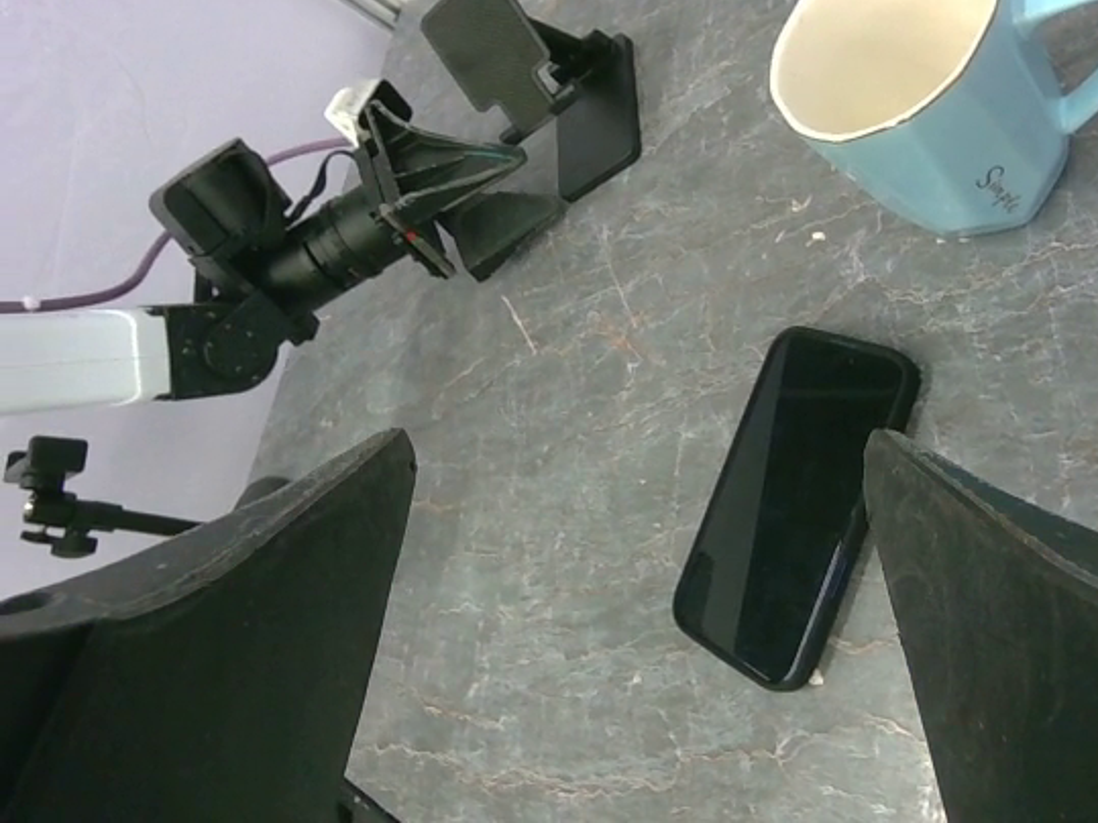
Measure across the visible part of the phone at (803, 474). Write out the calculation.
True size ~ 15.0 cm
Edges: (732, 665), (854, 341)
Size in pixels = sqrt((854 - 732)**2 + (665 - 341)**2) = 346 px
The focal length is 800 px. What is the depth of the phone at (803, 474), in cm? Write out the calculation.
Depth = focal length * true size / size in pixels = 800 * 15.0 / 346 = 34.7 cm
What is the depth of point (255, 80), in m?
0.849
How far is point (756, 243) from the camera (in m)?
0.424
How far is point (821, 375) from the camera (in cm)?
35.7
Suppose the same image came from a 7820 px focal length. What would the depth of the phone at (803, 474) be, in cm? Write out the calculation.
Depth = focal length * true size / size in pixels = 7820 * 15.0 / 346 = 339.0 cm
